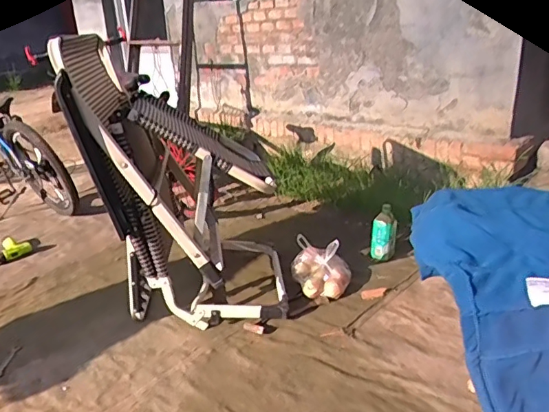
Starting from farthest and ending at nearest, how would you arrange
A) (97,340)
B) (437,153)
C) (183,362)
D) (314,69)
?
(314,69)
(437,153)
(97,340)
(183,362)

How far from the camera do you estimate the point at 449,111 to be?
215.4 cm

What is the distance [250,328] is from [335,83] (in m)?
1.614

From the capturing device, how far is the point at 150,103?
5.326 feet

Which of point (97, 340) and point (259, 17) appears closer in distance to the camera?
point (97, 340)

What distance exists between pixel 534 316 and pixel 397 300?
90.1cm

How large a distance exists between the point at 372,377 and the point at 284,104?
1.953m

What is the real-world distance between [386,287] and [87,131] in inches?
42.33

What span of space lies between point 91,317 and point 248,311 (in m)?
0.533

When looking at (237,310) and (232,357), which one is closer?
(232,357)

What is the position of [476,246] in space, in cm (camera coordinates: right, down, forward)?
(33.8, 6.9, 81.5)

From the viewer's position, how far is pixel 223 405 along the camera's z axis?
1.226m

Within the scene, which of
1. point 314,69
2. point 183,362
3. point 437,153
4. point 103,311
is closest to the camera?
point 183,362

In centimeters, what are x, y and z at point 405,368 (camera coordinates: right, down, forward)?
(35.0, 43.2, 129.8)

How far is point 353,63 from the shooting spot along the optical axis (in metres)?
2.517

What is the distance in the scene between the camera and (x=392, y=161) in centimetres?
255.9

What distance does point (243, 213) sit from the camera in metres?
2.345

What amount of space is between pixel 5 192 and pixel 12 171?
0.135 m

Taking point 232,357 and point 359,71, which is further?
point 359,71

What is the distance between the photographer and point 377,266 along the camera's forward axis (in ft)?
5.906

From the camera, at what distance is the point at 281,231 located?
1.897 meters

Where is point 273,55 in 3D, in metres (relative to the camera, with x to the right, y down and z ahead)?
(-0.006, -0.875, 2.830)

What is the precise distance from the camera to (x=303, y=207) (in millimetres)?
2449
